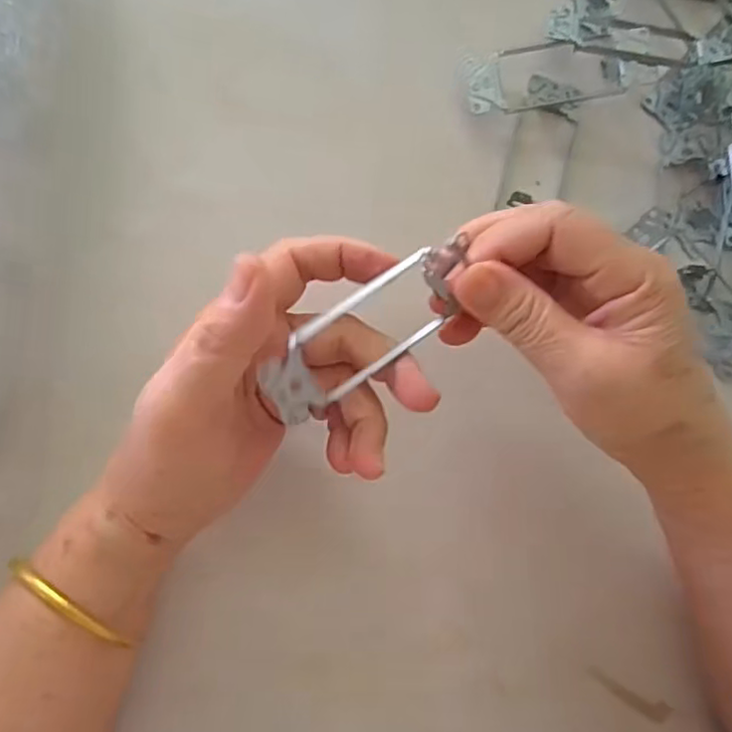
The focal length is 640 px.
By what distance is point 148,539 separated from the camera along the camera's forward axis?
259mm

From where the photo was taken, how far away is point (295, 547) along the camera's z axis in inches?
12.70

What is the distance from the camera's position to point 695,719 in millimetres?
340

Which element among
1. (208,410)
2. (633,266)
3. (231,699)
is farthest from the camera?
(231,699)

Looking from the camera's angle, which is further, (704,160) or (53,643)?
(704,160)

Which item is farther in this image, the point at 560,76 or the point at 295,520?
the point at 560,76

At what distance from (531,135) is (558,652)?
0.292 m

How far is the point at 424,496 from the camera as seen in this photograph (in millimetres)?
329

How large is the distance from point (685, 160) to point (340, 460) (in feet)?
0.905

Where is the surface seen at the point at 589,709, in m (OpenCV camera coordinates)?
(0.120, 0.184, 0.342)

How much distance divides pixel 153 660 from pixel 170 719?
29 millimetres

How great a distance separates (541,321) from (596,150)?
7.05 inches

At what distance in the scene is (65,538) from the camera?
10.21 inches

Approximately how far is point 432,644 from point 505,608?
4.4 cm

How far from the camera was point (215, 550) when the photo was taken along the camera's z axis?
31.5 centimetres

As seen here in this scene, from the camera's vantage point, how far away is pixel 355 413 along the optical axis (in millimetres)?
284

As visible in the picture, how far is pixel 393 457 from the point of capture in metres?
0.326

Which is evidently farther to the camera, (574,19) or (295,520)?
(574,19)

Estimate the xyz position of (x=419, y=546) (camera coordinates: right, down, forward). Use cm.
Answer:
(2.7, 9.3, 32.9)

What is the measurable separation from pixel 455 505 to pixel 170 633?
0.499 ft

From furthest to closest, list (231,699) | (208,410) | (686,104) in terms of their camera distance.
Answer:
(686,104) → (231,699) → (208,410)

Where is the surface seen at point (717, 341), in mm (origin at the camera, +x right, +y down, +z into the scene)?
(202, -14, 368)

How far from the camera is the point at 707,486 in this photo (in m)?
0.261
